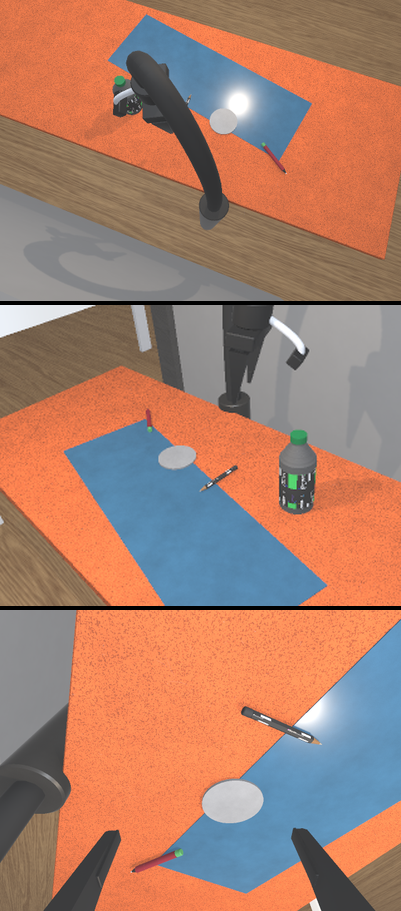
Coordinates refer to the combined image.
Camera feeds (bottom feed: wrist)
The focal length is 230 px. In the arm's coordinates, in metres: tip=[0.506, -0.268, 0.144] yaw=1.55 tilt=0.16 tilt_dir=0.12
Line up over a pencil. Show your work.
Pencil: pixel (278, 725)
Where the gripper would land: (199, 704)
Offset right in the picture ≈ 0.090 m
Offset up in the picture ≈ -0.024 m
Picture right, in the arm's axes = (cos(yaw), sin(yaw)) = (cos(1.55), sin(1.55)) = (0.021, 1.000)
Picture up, in the arm's axes = (-sin(yaw), cos(yaw)) = (-1.000, 0.021)
Move = offset right × picture right + offset up × picture up = 0.090 × (0.021, 1.000) + (-0.024) × (-1.000, 0.021) = (0.026, 0.089) m
New position = tip + move = (0.506, -0.268) + (0.026, 0.089) = (0.532, -0.179) m
Length of the move = √(0.026² + 0.089²) = 0.093 m
Lined up before moving (within 0.02 m)? 0.093 ≥ 0.02, so no
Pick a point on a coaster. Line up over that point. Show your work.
Coaster: pixel (232, 801)
Where the gripper would land: (199, 704)
Offset right in the picture ≈ 0.045 m
Offset up in the picture ≈ -0.151 m
Picture right, in the arm's axes = (cos(yaw), sin(yaw)) = (cos(1.55), sin(1.55)) = (0.021, 1.000)
Picture up, in the arm's axes = (-sin(yaw), cos(yaw)) = (-1.000, 0.021)
Move = offset right × picture right + offset up × picture up = 0.045 × (0.021, 1.000) + (-0.151) × (-1.000, 0.021) = (0.152, 0.042) m
New position = tip + move = (0.506, -0.268) + (0.152, 0.042) = (0.658, -0.226) m
Length of the move = √(0.152² + 0.042²) = 0.158 m
Lined up before moving (within 0.02 m)? 0.158 ≥ 0.02, so no
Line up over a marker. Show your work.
Marker: pixel (158, 861)
Where the gripper would land: (199, 704)
Offset right in the picture ≈ -0.083 m
Offset up in the picture ≈ -0.296 m
Picture right, in the arm's axes = (cos(yaw), sin(yaw)) = (cos(1.55), sin(1.55)) = (0.021, 1.000)
Picture up, in the arm's axes = (-sin(yaw), cos(yaw)) = (-1.000, 0.021)
Move = offset right × picture right + offset up × picture up = -0.083 × (0.021, 1.000) + (-0.296) × (-1.000, 0.021) = (0.294, -0.089) m
New position = tip + move = (0.506, -0.268) + (0.294, -0.089) = (0.800, -0.357) m
Length of the move = √(0.294² + (-0.089)²) = 0.307 m
Lined up before moving (within 0.02 m)? 0.307 ≥ 0.02, so no
